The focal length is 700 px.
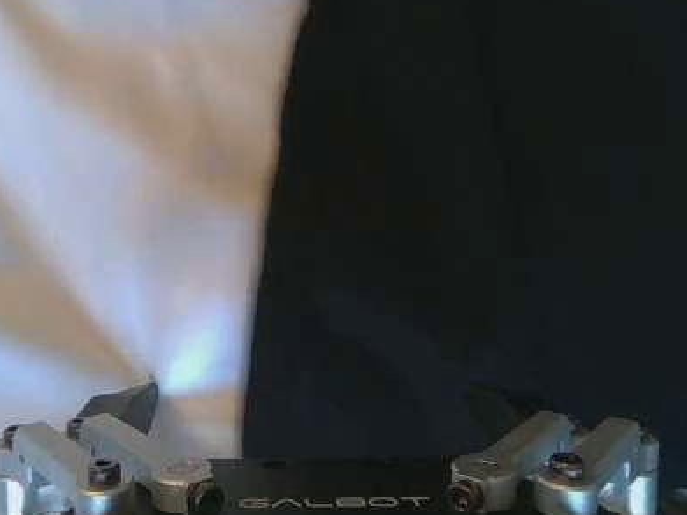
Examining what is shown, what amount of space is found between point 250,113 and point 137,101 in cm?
3.7

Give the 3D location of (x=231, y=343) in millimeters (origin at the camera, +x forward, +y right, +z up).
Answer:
(210, -34, -26)

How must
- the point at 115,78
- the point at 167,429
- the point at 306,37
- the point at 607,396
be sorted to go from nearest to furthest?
1. the point at 167,429
2. the point at 115,78
3. the point at 306,37
4. the point at 607,396

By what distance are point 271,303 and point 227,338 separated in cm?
1.8

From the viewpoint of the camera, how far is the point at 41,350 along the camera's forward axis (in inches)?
7.40

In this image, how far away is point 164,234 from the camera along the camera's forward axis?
0.209 meters

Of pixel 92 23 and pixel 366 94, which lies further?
pixel 366 94

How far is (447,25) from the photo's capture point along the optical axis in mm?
260

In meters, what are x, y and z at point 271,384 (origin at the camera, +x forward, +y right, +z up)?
(0.212, -0.022, -0.039)

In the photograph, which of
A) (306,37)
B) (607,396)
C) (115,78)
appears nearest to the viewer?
(115,78)

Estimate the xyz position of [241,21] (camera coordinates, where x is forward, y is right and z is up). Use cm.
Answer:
(24.1, -3.6, 8.3)

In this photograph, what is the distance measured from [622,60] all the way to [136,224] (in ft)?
0.657

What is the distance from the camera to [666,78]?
286 millimetres

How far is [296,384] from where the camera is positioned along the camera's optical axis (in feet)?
0.705

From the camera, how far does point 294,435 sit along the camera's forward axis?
0.211 m

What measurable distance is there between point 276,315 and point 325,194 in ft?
0.152

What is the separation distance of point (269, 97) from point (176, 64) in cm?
3.3

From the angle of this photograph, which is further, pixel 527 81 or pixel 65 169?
pixel 527 81

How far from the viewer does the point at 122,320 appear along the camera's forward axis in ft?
0.652

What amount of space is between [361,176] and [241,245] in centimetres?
5.2

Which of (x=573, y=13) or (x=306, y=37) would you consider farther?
(x=573, y=13)

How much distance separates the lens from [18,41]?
215mm

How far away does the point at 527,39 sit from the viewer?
27.3cm
